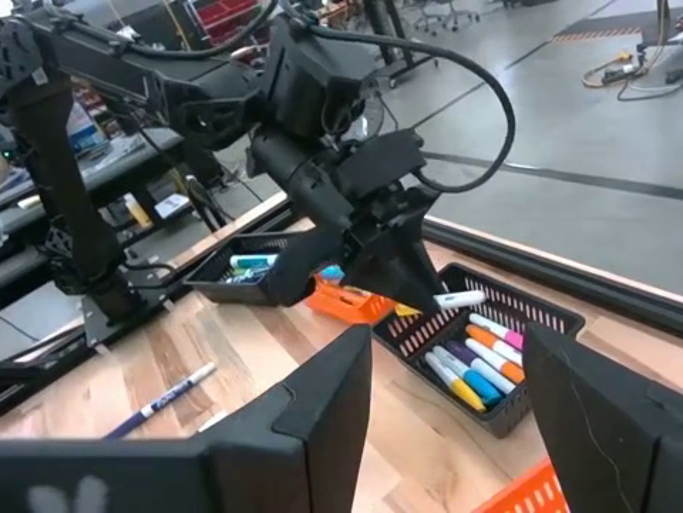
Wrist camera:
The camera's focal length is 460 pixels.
Say the purple marker at <456, 348> slides left. Does it end up farther from the gripper?
A) No
B) Yes
A

Is a 580 millimeters forward movement of the gripper going to overshoot the black basket at <411, 334> with the fingertips?
A) Yes
B) No
A

Would going 110 millimeters forward take the gripper's fingertips beyond the purple marker at <456, 348>?
A) Yes
B) No
B

